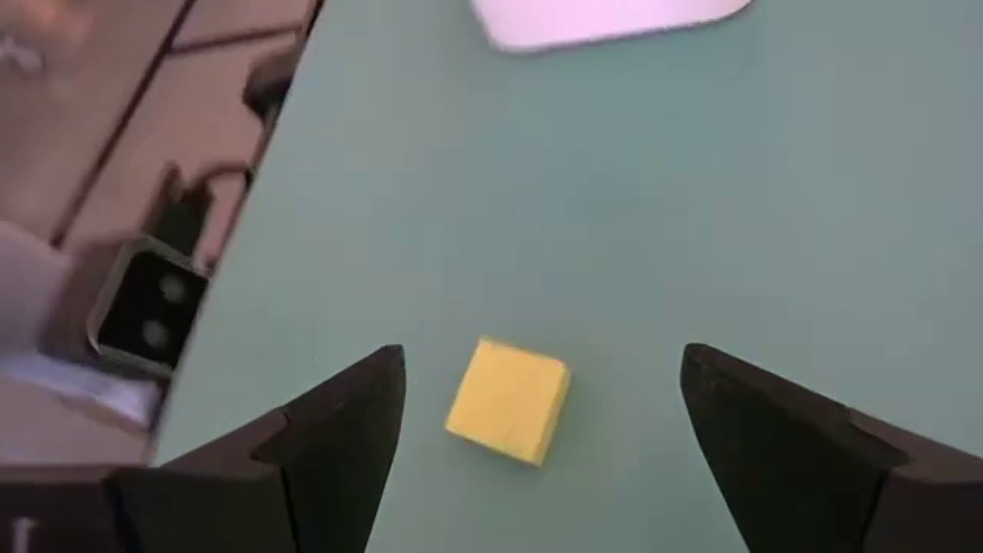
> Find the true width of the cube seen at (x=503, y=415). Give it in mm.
32 mm
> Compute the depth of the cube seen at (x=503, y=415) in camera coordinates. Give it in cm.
15.1 cm
